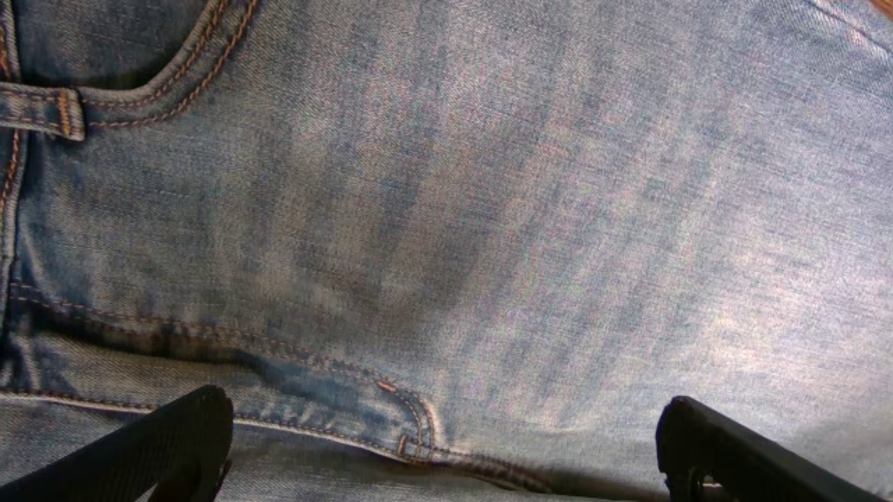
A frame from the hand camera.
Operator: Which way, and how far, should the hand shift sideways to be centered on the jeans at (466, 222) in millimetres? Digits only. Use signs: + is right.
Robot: +7
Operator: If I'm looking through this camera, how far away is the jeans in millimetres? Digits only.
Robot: 162
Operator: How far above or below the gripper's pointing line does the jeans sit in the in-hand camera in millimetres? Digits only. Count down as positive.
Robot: -11
